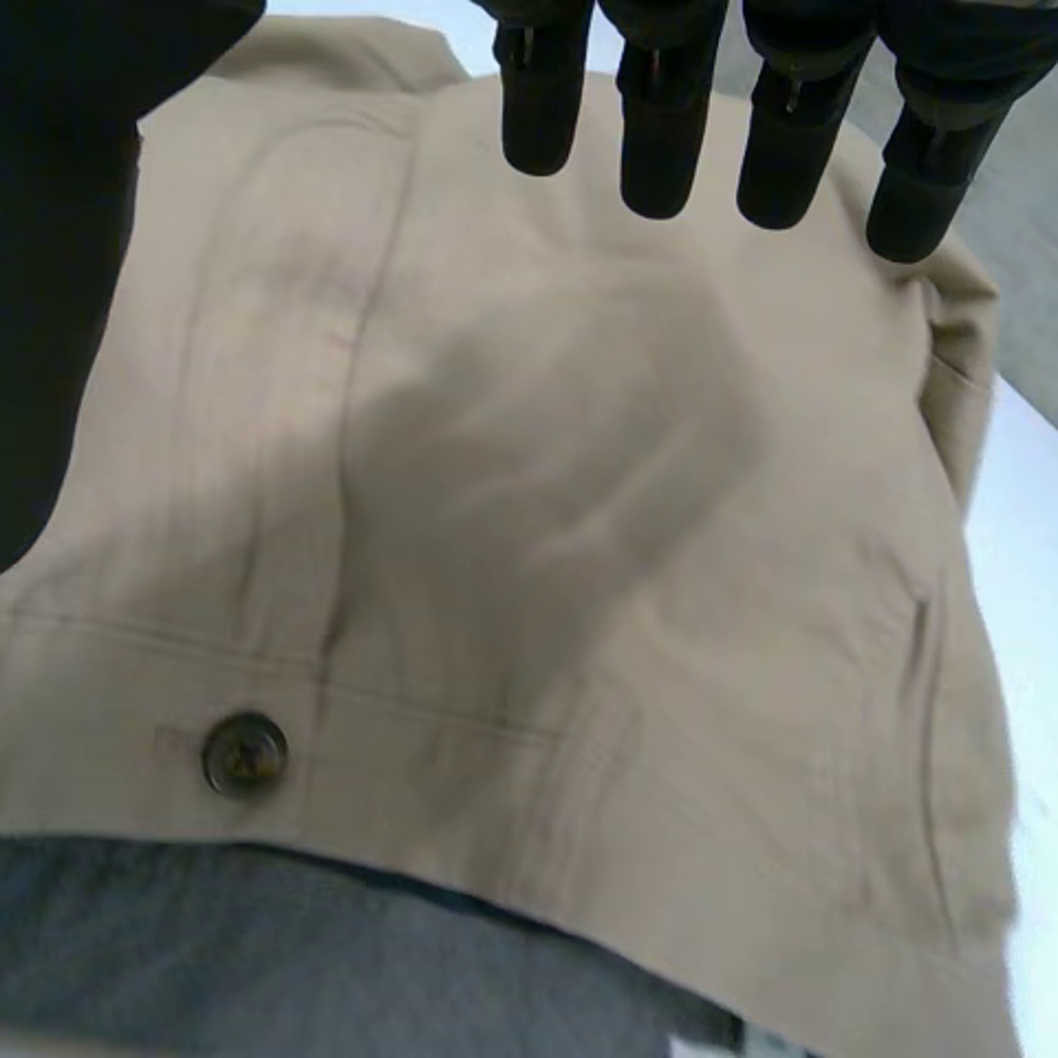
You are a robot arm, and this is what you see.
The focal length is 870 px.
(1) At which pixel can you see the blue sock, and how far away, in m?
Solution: I can't spot any blue sock.
